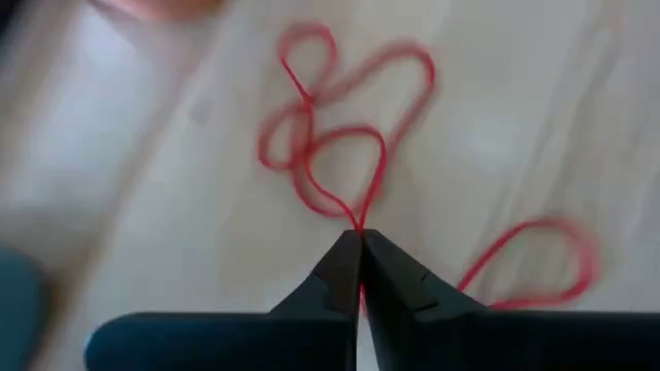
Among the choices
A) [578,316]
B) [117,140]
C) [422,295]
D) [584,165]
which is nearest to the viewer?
[578,316]

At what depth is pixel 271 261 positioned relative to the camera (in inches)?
5.26

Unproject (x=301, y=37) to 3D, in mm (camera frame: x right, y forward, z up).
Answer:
(-13, 143, 65)

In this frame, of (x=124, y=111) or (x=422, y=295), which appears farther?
(x=124, y=111)

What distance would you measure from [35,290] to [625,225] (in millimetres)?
229

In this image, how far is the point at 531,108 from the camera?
0.414ft

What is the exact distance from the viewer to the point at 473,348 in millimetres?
40

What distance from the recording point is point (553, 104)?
12.5 centimetres

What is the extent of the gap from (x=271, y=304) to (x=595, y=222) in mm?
124

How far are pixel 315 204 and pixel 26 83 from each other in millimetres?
153

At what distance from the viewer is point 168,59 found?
0.150 meters

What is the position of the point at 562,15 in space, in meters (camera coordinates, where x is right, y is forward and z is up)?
(0.090, 0.128, 0.067)

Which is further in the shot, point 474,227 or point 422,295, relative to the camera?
point 474,227

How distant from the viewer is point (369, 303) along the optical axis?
0.294ft

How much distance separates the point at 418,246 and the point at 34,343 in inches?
6.40

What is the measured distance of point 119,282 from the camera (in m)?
0.141

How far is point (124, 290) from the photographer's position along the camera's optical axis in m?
0.140
